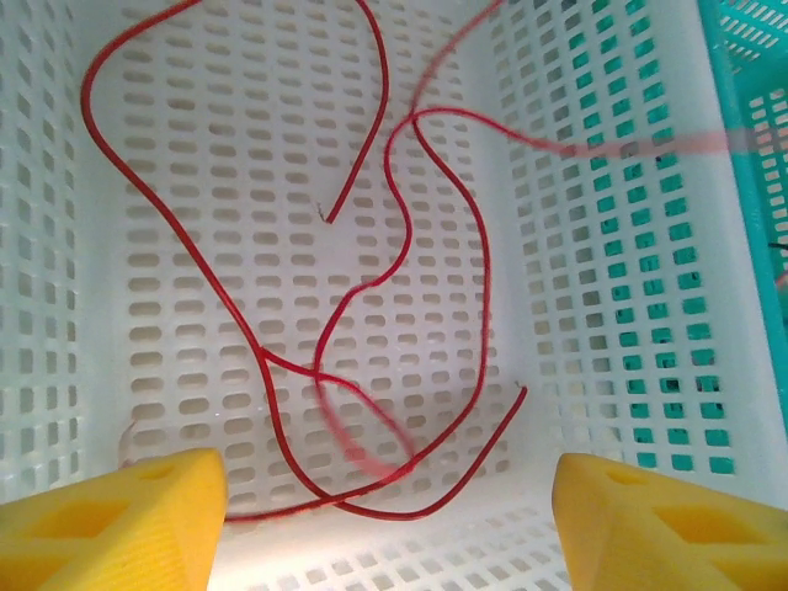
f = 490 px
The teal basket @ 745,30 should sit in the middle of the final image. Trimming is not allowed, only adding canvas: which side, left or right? Right.
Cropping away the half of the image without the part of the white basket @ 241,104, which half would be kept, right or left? Left.
